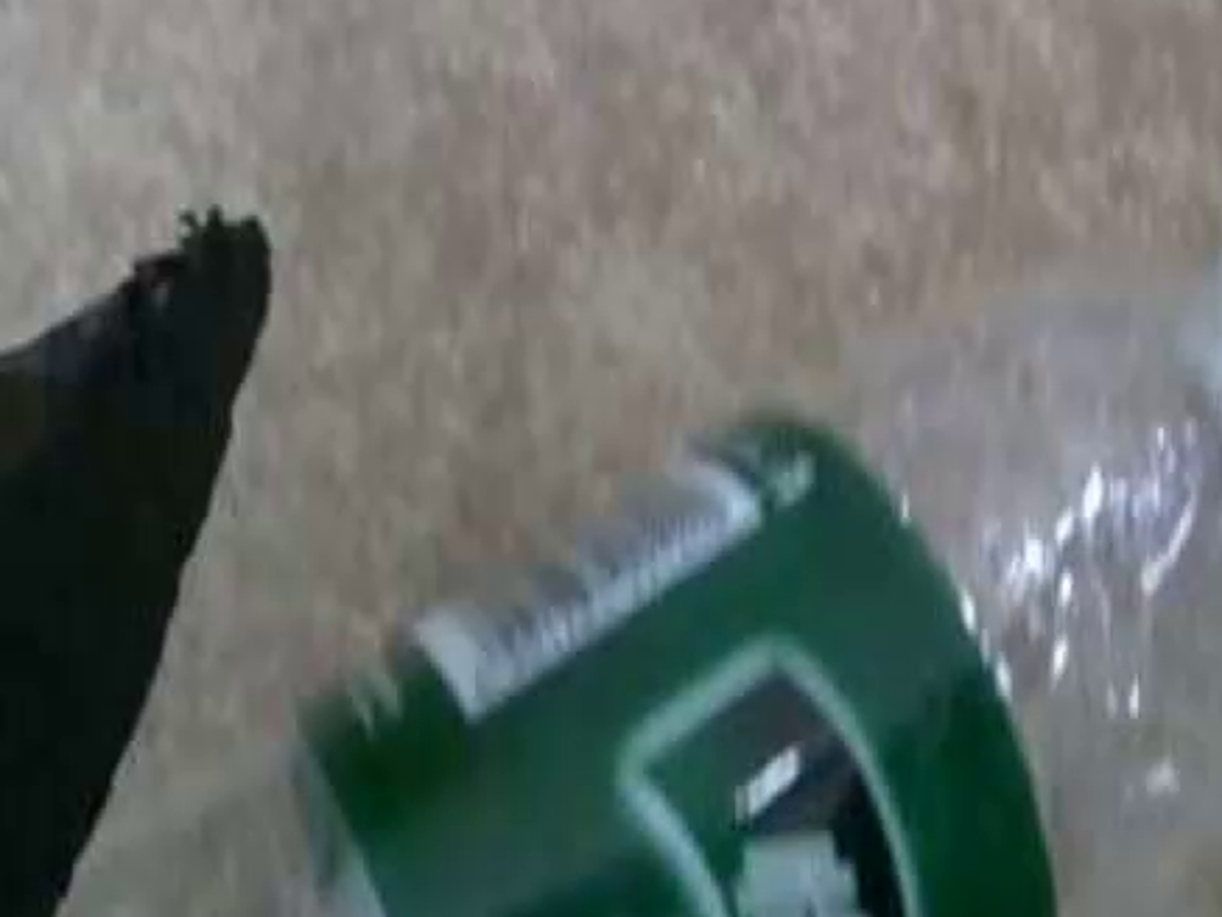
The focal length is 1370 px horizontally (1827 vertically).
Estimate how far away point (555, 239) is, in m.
0.207
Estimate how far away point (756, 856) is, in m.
0.114
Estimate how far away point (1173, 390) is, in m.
0.207
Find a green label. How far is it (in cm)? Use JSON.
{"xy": [686, 806], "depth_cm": 11.4}
